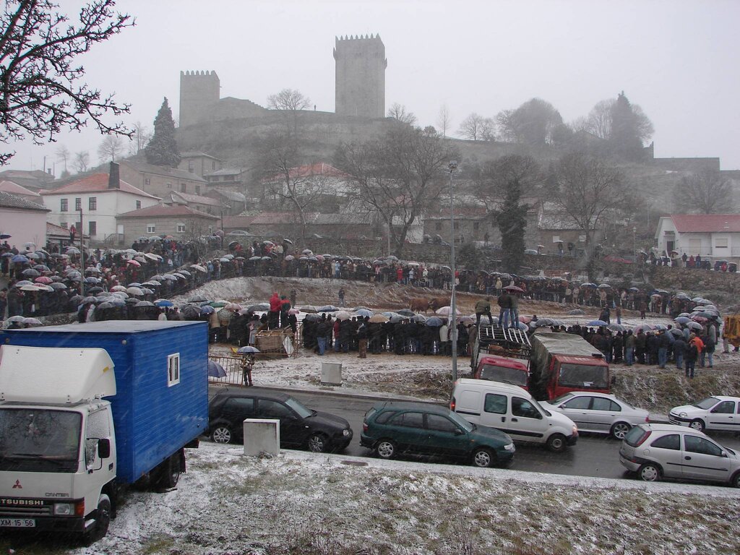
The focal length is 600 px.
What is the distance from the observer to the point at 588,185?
58.3 m

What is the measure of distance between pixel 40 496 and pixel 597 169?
2301 inches

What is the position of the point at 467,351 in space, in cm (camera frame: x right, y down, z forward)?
(398, 303, 2477)

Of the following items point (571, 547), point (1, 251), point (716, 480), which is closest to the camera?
point (571, 547)

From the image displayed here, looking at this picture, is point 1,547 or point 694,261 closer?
point 1,547

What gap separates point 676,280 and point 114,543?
47.8 m

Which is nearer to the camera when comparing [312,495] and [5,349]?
[5,349]

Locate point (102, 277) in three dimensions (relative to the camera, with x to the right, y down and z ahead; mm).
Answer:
(-12919, 17, 29266)

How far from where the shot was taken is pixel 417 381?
834 inches

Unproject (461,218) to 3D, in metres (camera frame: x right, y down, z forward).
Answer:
(9.37, -6.04, 62.00)

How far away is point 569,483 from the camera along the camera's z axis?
37.6ft

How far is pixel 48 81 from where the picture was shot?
10164 millimetres

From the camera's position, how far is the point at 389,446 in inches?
499

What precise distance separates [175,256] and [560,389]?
26.4 metres

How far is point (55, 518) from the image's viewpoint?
22.7 feet

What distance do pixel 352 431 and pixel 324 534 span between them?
5.65 metres

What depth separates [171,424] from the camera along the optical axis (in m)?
9.10

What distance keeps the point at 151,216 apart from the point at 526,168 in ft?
125

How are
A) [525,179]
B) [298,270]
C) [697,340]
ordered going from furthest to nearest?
[525,179] → [298,270] → [697,340]

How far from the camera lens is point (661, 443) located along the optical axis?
1252 centimetres

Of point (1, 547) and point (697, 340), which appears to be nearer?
point (1, 547)

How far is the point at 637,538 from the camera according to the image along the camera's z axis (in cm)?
942

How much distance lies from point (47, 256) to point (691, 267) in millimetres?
44878
